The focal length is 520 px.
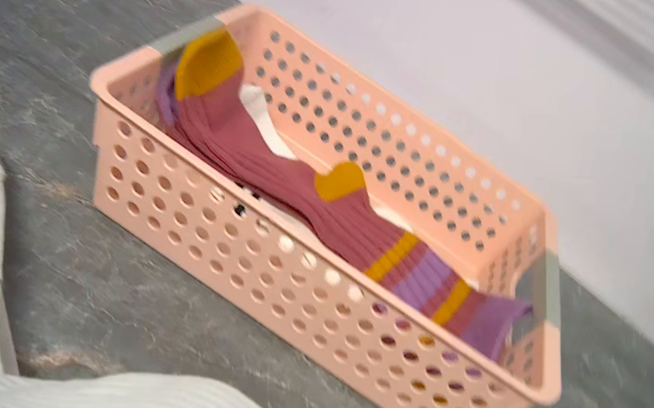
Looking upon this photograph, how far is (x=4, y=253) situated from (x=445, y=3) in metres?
0.470

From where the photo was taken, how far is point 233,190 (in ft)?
0.877

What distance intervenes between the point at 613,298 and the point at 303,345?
41.3cm

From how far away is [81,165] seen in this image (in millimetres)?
347

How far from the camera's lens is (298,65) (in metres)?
0.445

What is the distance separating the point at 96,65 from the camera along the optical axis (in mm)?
430

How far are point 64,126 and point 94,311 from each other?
0.485 ft

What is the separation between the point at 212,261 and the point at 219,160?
75 mm

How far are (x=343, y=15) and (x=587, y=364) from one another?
1.392 feet

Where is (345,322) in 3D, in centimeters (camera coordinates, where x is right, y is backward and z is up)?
(1.0, -28.6, -6.2)

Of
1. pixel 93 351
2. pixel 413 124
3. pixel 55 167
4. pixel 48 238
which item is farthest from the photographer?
pixel 413 124

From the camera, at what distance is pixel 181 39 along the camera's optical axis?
350 mm

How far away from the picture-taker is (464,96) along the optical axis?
1.908 feet

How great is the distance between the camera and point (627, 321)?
0.551 meters

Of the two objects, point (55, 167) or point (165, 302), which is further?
point (55, 167)

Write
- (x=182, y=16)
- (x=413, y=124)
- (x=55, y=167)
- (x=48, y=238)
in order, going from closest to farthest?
(x=48, y=238) → (x=55, y=167) → (x=413, y=124) → (x=182, y=16)

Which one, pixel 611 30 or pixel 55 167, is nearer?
pixel 55 167

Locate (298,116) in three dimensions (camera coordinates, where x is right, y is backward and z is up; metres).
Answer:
(-0.026, -0.452, 0.068)

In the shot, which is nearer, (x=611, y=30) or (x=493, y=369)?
(x=493, y=369)

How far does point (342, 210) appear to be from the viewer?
388mm

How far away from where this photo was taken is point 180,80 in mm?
332

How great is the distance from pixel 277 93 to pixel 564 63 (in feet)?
0.933

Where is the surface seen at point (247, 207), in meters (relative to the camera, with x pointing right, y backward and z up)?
(-0.042, -0.270, -0.003)
